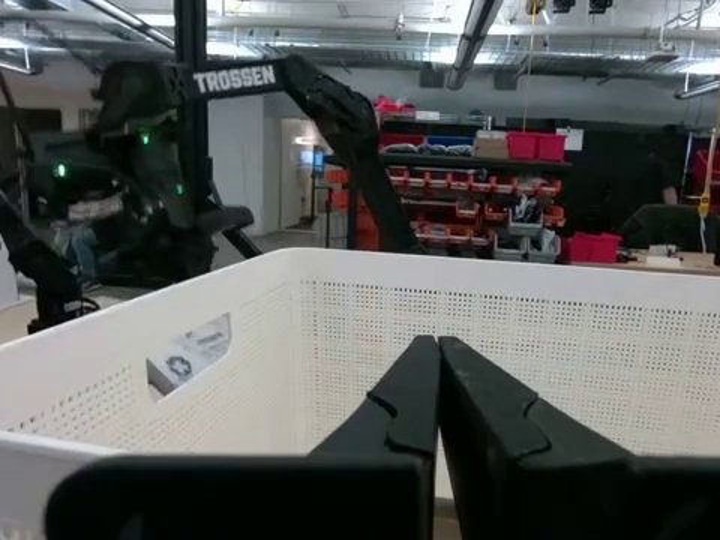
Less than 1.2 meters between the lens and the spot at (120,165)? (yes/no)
Yes.
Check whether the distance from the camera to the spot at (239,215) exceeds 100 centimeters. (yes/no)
No.
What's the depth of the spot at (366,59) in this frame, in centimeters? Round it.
~480 centimeters.
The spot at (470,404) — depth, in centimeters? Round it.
~7 centimeters.
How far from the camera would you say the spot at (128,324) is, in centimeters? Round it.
~21 centimeters.
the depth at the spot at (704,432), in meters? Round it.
~0.34 meters.
